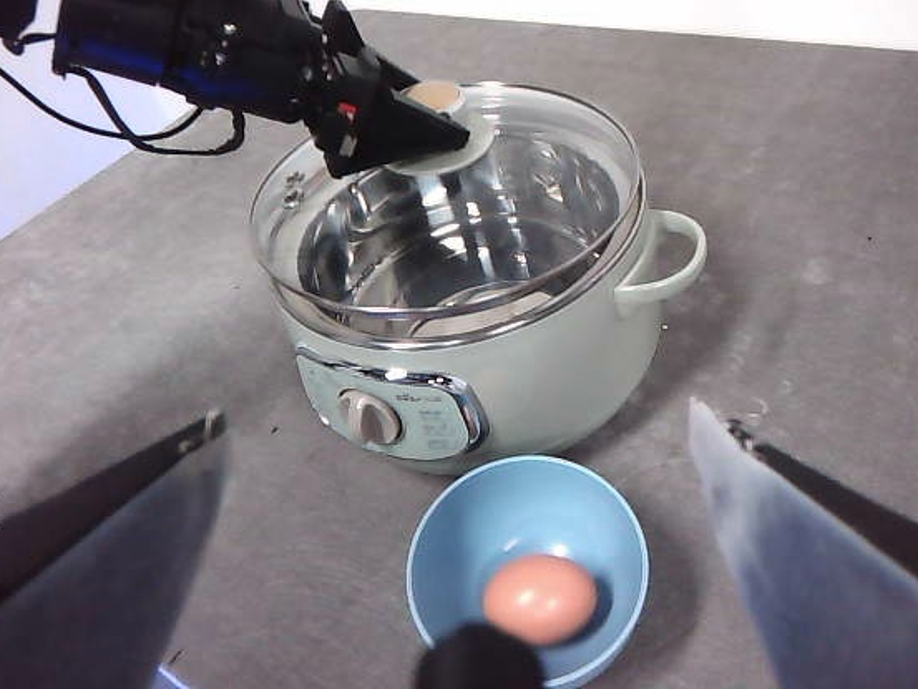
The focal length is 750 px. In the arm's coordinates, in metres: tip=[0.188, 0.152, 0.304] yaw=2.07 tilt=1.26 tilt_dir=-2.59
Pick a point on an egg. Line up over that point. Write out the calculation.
Egg: at (540, 596)
Spot straight below the gripper: below the image
Gap right in the image ≈ -0.003 m
Gap up in the image ≈ 0.104 m
Image right, in the arm's axes = (cos(yaw), sin(yaw)) = (cos(2.07), sin(2.07)) = (-0.479, 0.878)
Image up, in the arm's axes = (-sin(yaw), cos(yaw)) = (-0.878, -0.479)
Move = gap right × image right + gap up × image up = -0.003 × (-0.479, 0.878) + 0.104 × (-0.878, -0.479) = (-0.090, -0.052) m
Target = tip + move = (0.188, 0.152) + (-0.090, -0.052) = (0.098, 0.100) m
Distance to move = √((-0.090)² + (-0.052)²) = 0.104 m
Lined up already (within 0.02 m)? 0.104 ≥ 0.02, so no
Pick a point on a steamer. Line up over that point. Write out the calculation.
Steamer: at (570, 374)
Spot straight below the gripper: below the image
Gap right in the image ≈ 0.026 m
Gap up in the image ≈ 0.201 m
Image right, in the arm's axes = (cos(yaw), sin(yaw)) = (cos(2.07), sin(2.07)) = (-0.479, 0.878)
Image up, in the arm's axes = (-sin(yaw), cos(yaw)) = (-0.878, -0.479)
Move = gap right × image right + gap up × image up = 0.026 × (-0.479, 0.878) + 0.201 × (-0.878, -0.479) = (-0.189, -0.073) m
Target = tip + move = (0.188, 0.152) + (-0.189, -0.073) = (-0.001, 0.079) m
Distance to move = √((-0.189)² + (-0.073)²) = 0.203 m
Lined up already (within 0.02 m)? 0.203 ≥ 0.02, so no
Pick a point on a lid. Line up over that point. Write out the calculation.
Lid: at (537, 176)
Spot straight below the gripper: below the image
Gap right in the image ≈ 0.021 m
Gap up in the image ≈ 0.367 m
Image right, in the arm's axes = (cos(yaw), sin(yaw)) = (cos(2.07), sin(2.07)) = (-0.479, 0.878)
Image up, in the arm's axes = (-sin(yaw), cos(yaw)) = (-0.878, -0.479)
Move = gap right × image right + gap up × image up = 0.021 × (-0.479, 0.878) + 0.367 × (-0.878, -0.479) = (-0.332, -0.157) m
Target = tip + move = (0.188, 0.152) + (-0.332, -0.157) = (-0.144, -0.005) m
Distance to move = √((-0.332)² + (-0.157)²) = 0.367 m
Lined up already (within 0.02 m)? 0.367 ≥ 0.02, so no
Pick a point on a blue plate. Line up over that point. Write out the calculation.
Blue plate: at (473, 532)
Spot straight below the gripper: below the image
Gap right in the image ≈ -0.037 m
Gap up in the image ≈ 0.149 m
Image right, in the arm's axes = (cos(yaw), sin(yaw)) = (cos(2.07), sin(2.07)) = (-0.479, 0.878)
Image up, in the arm's axes = (-sin(yaw), cos(yaw)) = (-0.878, -0.479)
Move = gap right × image right + gap up × image up = -0.037 × (-0.479, 0.878) + 0.149 × (-0.878, -0.479) = (-0.113, -0.104) m
Target = tip + move = (0.188, 0.152) + (-0.113, -0.104) = (0.075, 0.048) m
Distance to move = √((-0.113)² + (-0.104)²) = 0.154 m
Lined up already (within 0.02 m)? 0.154 ≥ 0.02, so no
